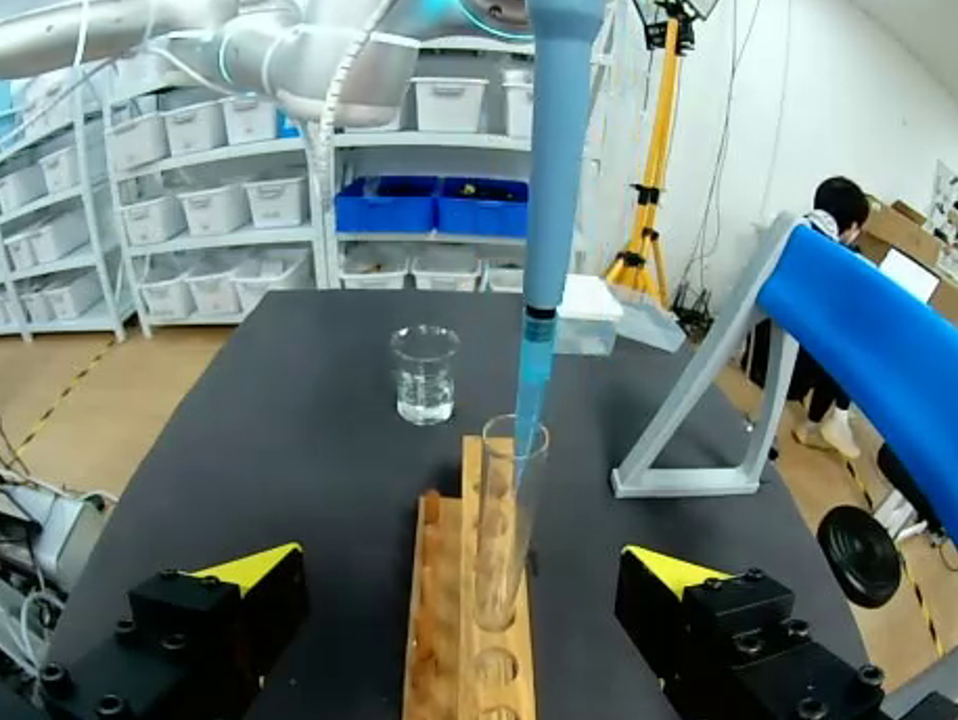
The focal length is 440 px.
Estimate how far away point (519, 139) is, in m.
1.536
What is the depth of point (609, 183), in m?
2.059
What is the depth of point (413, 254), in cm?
207.4
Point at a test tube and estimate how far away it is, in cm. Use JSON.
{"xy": [509, 471], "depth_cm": 13.0}
